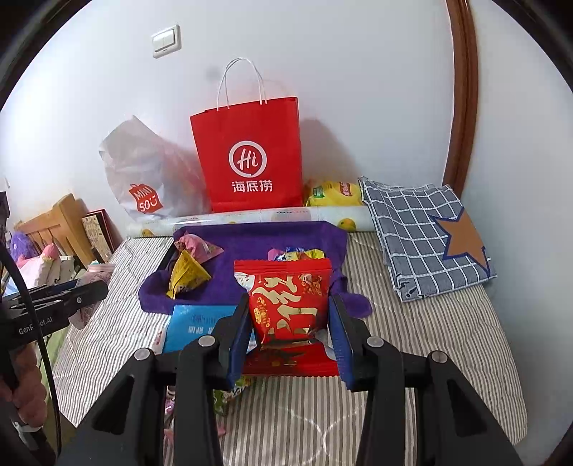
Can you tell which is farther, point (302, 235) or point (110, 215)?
point (110, 215)

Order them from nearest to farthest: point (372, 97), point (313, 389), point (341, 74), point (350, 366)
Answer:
point (350, 366), point (313, 389), point (341, 74), point (372, 97)

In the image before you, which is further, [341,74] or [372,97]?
[372,97]

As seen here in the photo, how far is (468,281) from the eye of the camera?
31.3cm

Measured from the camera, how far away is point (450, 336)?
10.31 inches

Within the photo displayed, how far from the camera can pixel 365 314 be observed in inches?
12.34

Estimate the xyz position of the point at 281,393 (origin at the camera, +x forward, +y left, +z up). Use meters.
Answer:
(0.235, 0.013, -0.190)

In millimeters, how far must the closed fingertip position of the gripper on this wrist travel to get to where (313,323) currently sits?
34

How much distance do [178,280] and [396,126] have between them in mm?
619

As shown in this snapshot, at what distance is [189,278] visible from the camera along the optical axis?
34.9cm

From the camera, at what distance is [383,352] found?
6.6 centimetres

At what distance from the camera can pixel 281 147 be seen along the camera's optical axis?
414 mm

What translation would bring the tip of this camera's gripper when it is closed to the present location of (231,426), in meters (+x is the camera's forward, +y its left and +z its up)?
(0.068, 0.076, -0.191)

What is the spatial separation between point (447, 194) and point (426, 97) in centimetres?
27.4

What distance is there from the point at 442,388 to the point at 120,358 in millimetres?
424

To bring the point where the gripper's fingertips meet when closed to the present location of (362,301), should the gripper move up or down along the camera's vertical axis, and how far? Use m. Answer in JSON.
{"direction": "down", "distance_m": 0.051}

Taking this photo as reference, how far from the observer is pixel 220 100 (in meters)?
0.453

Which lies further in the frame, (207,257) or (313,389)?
(207,257)

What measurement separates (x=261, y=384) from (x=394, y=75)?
696 millimetres

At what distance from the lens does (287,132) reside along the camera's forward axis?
0.391 m

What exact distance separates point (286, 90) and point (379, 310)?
0.519 meters

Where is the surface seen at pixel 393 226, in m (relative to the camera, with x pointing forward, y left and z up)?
(0.389, -0.194, 0.033)

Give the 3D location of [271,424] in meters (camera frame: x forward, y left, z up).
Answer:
(0.202, 0.024, -0.219)

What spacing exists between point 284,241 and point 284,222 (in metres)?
0.041

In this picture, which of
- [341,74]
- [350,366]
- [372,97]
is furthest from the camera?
[372,97]

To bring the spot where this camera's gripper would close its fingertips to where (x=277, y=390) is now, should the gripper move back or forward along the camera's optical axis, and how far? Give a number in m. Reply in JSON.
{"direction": "forward", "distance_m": 0.110}

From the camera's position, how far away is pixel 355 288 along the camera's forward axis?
1.187 ft
